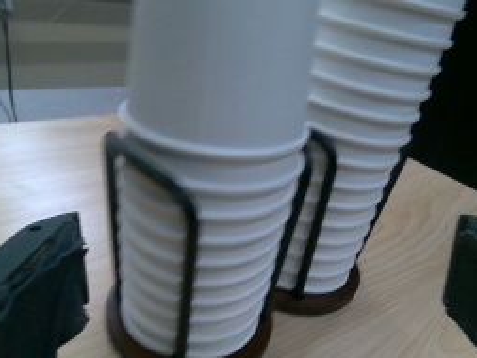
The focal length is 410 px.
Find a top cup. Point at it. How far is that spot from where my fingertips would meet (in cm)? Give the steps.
Where the fingertips would meet: at (259, 253), depth ≈ 11.4 cm
Top cup: at (219, 51), depth ≈ 14.4 cm
Forward = object depth - fingertip depth = 14.4 - 11.4 = 3.0 cm
Right of the fingertips ≈ -1.1 cm
Down from the fingertips ≈ -6.9 cm
Straight-line distance = √(forward² + right² + down²) = √(3.0² + (-1.1)² + (-6.9)²) = 7.6 cm
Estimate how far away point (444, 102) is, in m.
1.126
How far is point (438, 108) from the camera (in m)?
1.146
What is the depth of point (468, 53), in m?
1.050
